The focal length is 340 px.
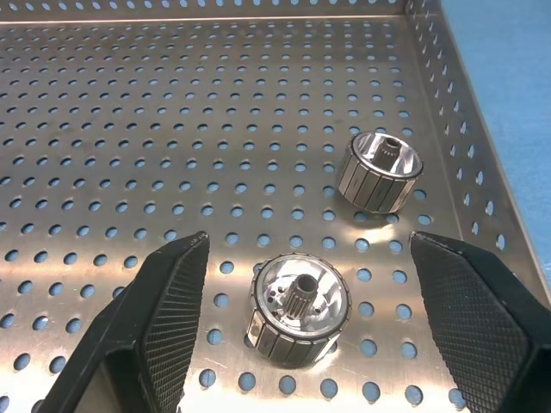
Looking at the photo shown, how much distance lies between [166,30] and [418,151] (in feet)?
0.811

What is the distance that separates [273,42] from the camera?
298 millimetres

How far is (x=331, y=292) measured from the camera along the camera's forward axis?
13.8cm

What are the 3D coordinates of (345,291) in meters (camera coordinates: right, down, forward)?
(0.030, 0.034, 0.138)

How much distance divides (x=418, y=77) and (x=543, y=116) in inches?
3.58

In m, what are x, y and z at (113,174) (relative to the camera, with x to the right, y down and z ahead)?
(-0.104, -0.022, 0.221)

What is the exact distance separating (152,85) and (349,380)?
25.3cm

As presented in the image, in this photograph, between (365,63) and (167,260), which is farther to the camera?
(365,63)

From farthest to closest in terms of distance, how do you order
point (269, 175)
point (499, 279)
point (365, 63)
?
point (365, 63) > point (269, 175) > point (499, 279)

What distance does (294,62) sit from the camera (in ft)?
0.933

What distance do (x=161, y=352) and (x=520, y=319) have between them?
68mm

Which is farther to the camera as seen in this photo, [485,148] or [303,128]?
[303,128]

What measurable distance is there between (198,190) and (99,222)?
0.200 ft

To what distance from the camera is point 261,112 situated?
0.830ft

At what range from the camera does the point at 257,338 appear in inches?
5.47

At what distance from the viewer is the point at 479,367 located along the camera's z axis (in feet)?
0.232

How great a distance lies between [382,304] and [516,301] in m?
0.110

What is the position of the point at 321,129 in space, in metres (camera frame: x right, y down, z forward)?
(0.035, -0.056, 0.241)

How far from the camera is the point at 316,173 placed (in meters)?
0.219

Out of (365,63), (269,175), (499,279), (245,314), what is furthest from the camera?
(365,63)

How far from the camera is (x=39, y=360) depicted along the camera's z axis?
156 millimetres

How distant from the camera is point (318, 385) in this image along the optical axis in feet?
0.496

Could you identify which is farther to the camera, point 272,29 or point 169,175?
point 272,29
